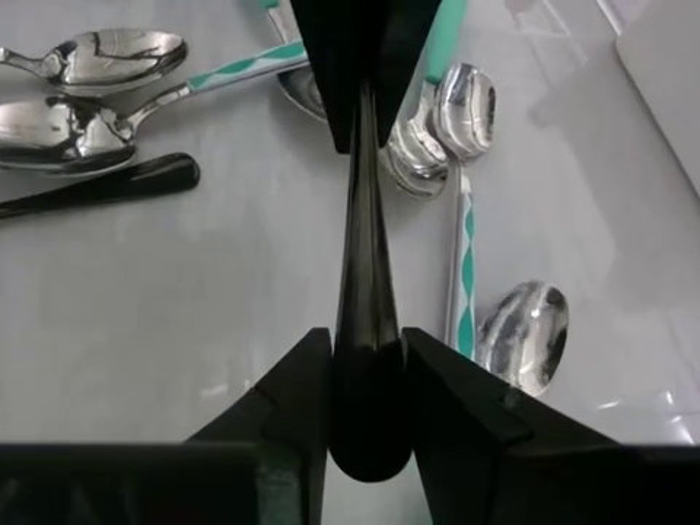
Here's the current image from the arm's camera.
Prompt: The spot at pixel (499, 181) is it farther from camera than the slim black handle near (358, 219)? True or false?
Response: True

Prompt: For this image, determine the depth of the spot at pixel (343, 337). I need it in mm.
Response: 91 mm

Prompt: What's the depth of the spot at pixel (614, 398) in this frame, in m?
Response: 0.215 m

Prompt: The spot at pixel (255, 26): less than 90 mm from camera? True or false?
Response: False

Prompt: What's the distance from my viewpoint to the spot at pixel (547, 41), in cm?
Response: 32.3 cm

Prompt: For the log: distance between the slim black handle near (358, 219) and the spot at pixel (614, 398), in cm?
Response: 17.9 cm

